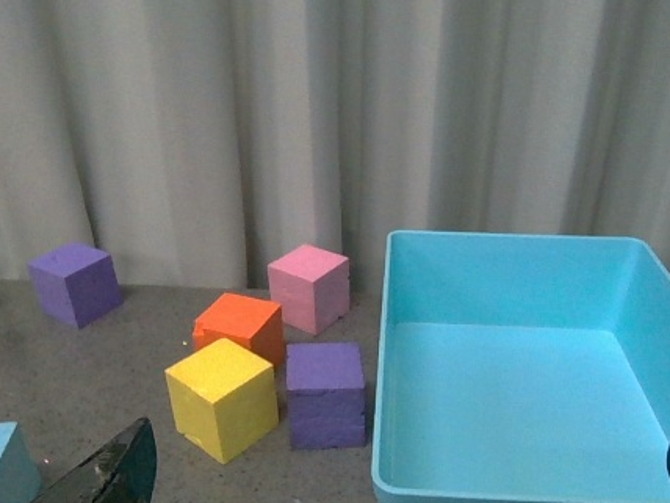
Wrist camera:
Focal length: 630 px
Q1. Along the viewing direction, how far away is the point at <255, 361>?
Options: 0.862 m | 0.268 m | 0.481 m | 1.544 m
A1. 0.481 m

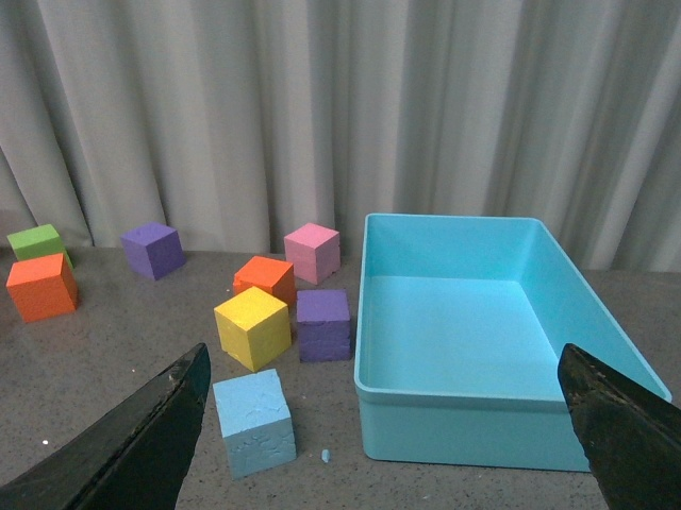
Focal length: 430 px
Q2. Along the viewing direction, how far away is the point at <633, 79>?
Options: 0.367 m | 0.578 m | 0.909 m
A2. 0.578 m

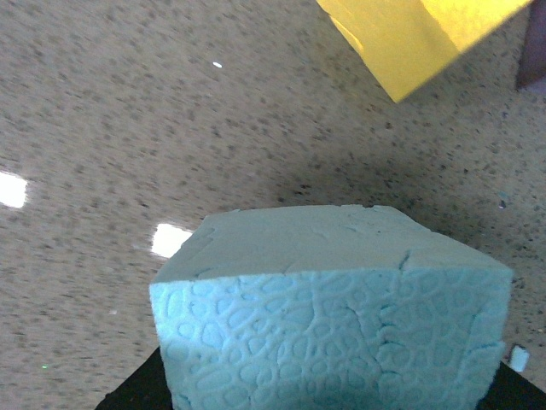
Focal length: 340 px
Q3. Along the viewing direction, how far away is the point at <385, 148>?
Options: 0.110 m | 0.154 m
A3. 0.154 m

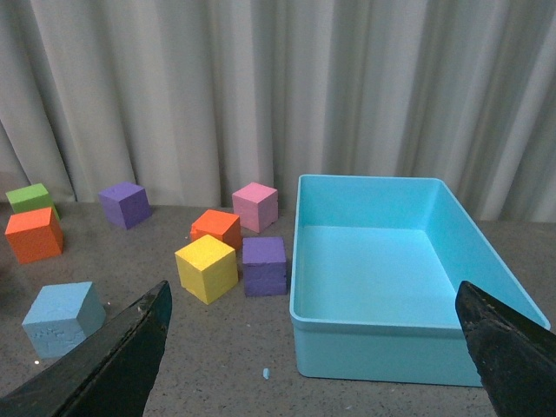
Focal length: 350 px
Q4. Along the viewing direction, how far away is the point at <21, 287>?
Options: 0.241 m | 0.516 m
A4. 0.516 m

